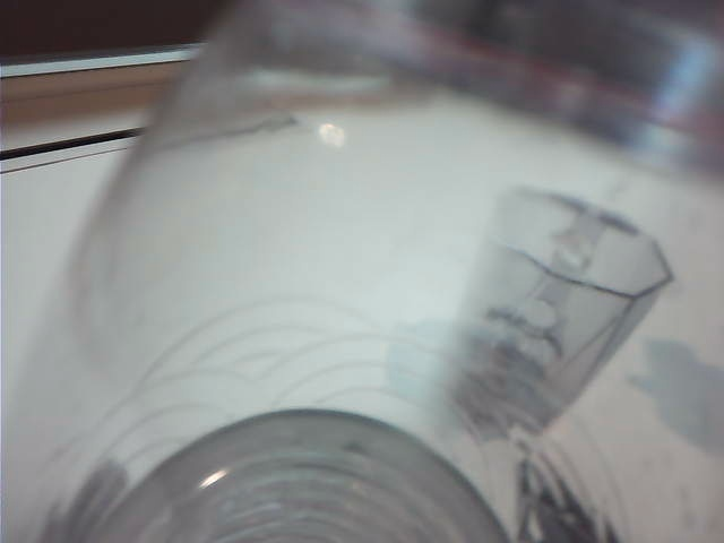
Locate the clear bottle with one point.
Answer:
(307,341)

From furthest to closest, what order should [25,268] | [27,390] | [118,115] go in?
[118,115] → [25,268] → [27,390]

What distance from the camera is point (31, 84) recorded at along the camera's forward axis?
0.456 m

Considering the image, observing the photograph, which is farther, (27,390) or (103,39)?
(103,39)

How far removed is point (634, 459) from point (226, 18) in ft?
1.828

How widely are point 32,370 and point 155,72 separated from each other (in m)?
0.387

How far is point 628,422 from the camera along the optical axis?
27.8 centimetres

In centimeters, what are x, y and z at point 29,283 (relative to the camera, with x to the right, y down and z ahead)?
(-18.4, 0.6, 27.7)

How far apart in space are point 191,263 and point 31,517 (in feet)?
0.606

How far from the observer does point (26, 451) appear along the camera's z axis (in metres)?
0.207

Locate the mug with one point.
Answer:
(554,328)

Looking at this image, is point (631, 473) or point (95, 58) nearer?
point (631, 473)

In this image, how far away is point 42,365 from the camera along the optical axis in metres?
0.239

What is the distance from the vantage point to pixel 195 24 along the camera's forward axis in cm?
53.8

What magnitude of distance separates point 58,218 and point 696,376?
16.06 inches

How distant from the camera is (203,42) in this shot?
1.838ft

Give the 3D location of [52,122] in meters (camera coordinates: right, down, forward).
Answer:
(-0.255, -0.120, 0.413)

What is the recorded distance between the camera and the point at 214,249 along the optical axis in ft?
1.177

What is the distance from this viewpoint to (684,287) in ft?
1.294
